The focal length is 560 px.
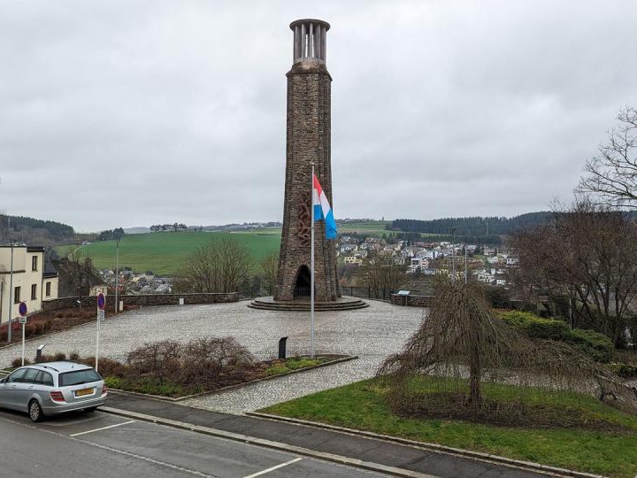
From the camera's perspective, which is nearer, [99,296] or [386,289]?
[99,296]

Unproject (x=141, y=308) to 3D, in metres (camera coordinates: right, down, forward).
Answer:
(-13.31, 5.23, 42.07)

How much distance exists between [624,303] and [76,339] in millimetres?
26393

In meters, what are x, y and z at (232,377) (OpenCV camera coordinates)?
(-2.80, 4.49, 18.14)

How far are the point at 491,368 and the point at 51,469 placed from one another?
9.56 metres

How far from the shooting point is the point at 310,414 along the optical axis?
13.9 metres

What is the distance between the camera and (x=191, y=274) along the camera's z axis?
64.0 meters

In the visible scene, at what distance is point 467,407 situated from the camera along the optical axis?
1365 cm

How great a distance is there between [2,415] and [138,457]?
20.0ft

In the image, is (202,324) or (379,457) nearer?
(379,457)

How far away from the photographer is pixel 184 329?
101ft

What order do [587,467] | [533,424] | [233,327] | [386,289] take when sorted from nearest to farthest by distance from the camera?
[587,467], [533,424], [233,327], [386,289]

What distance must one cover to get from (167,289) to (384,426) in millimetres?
68372

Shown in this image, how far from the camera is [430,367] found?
44.1 feet

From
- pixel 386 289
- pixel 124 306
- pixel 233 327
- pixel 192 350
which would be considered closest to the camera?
pixel 192 350

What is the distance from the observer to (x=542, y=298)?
37.7 meters

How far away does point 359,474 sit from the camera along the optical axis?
10.4 m

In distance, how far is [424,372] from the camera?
13.5 metres

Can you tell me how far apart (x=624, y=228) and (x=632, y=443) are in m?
17.4

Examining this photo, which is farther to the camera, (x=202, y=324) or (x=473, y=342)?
(x=202, y=324)

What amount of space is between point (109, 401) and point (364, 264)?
175 feet

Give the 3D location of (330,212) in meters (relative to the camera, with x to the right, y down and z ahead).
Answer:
(0.53, -1.22, 25.33)

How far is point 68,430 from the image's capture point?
43.8ft
